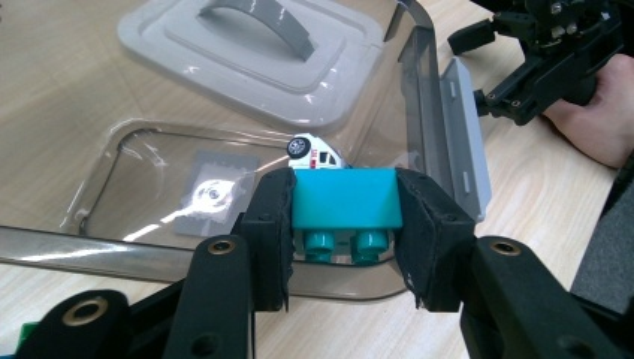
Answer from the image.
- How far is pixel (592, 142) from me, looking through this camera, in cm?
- around 28.1cm
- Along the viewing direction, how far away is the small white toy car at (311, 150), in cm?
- around 21.6cm
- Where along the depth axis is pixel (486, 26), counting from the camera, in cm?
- around 30.9cm
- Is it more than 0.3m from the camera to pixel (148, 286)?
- no
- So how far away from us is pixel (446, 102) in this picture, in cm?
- around 16.5cm
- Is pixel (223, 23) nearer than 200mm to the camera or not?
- no
